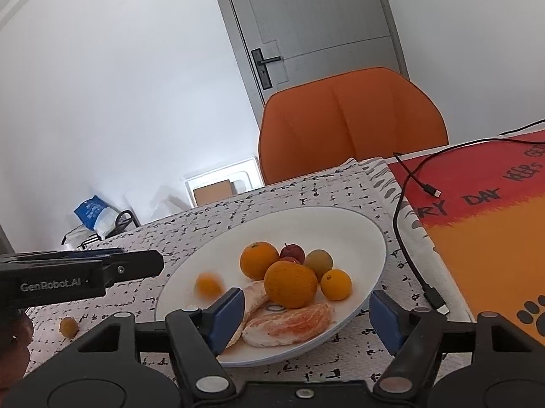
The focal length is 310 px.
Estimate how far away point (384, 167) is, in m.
0.432
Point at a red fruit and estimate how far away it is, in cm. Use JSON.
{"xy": [292, 250], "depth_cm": 27.9}
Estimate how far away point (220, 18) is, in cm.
132.4
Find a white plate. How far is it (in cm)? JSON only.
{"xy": [353, 239], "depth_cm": 27.1}
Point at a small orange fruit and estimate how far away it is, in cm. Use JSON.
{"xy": [336, 284], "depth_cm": 22.2}
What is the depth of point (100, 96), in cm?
148.3
